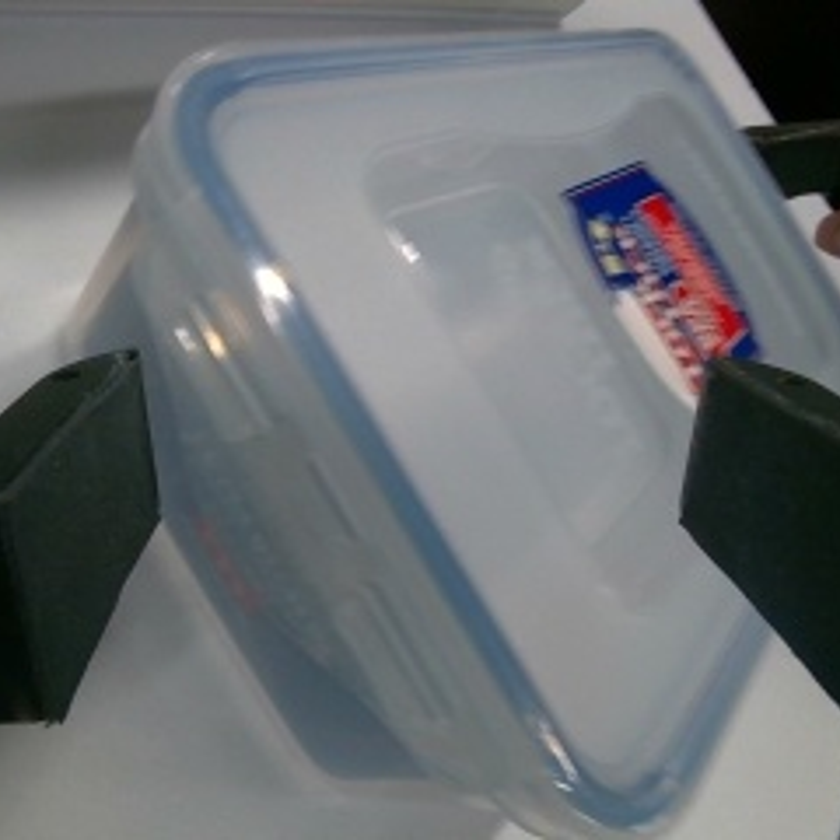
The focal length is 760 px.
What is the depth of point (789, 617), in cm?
8.6
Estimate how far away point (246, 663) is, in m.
0.146
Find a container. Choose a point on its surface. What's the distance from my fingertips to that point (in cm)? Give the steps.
Where the fingertips would meet: at (404, 387), depth ≈ 10.8 cm
Container: at (456, 239), depth ≈ 11.9 cm
Ahead = object depth - fingertip depth = 11.9 - 10.8 = 1.1 cm
Right of the fingertips ≈ 0.9 cm
Down from the fingertips ≈ -2.4 cm
Straight-line distance = √(ahead² + right² + down²) = √(1.1² + 0.9² + (-2.4)²) = 2.8 cm
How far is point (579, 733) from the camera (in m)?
0.098
